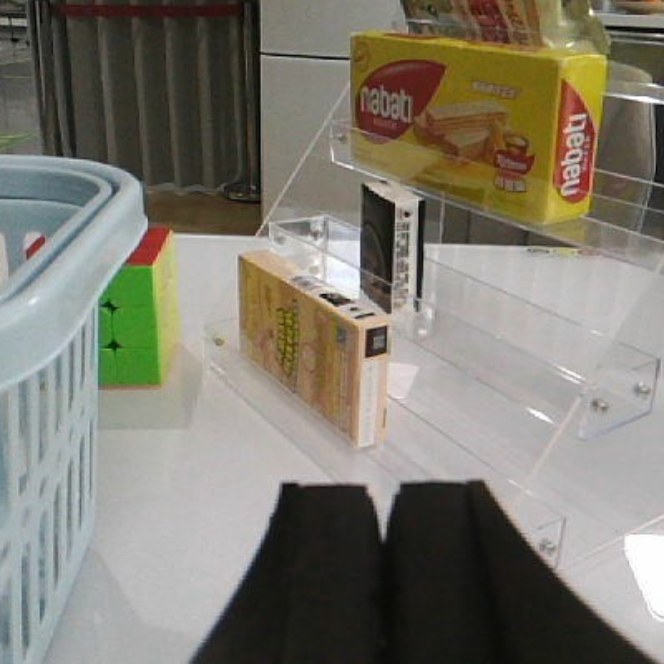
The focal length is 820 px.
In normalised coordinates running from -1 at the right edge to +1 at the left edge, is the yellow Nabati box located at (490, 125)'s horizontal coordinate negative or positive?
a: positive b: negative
b: negative
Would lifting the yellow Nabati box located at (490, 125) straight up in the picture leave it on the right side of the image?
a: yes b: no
a: yes
